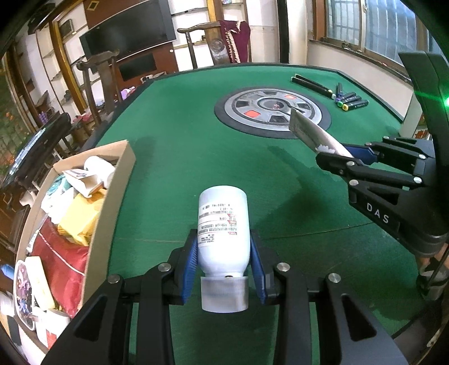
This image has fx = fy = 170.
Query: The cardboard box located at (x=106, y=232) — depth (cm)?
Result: Approximately 14.2 cm.
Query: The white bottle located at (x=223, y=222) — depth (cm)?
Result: Approximately 9.9 cm.
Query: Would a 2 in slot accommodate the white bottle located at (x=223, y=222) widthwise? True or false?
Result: True.
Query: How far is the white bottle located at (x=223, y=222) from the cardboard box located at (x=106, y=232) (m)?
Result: Approximately 0.129 m.
